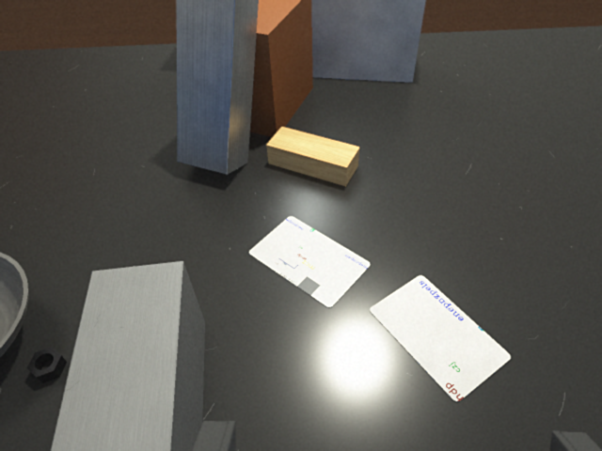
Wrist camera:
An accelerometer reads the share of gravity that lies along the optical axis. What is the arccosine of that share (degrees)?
42
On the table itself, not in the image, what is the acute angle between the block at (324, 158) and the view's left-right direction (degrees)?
26
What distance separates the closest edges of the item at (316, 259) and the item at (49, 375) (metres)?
0.153
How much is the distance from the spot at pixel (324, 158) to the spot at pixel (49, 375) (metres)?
0.276
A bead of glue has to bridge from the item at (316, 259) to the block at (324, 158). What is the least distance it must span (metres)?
0.056
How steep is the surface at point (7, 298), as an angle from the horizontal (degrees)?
37
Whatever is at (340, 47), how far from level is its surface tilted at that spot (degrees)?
90
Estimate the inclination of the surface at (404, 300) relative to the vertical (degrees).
90
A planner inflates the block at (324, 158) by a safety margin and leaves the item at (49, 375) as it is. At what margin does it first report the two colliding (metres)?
0.246
